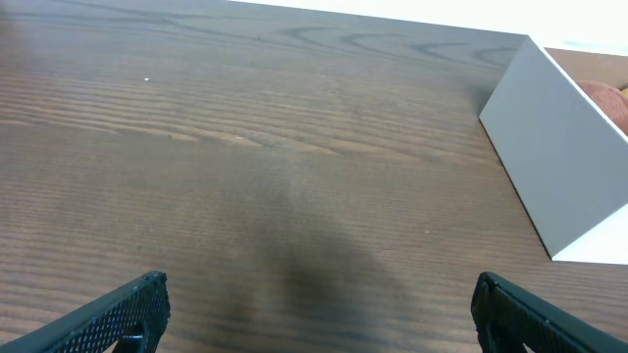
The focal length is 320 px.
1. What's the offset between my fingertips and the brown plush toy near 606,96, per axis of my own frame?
right: 23.3 cm / up: 1.9 cm / forward: 18.6 cm
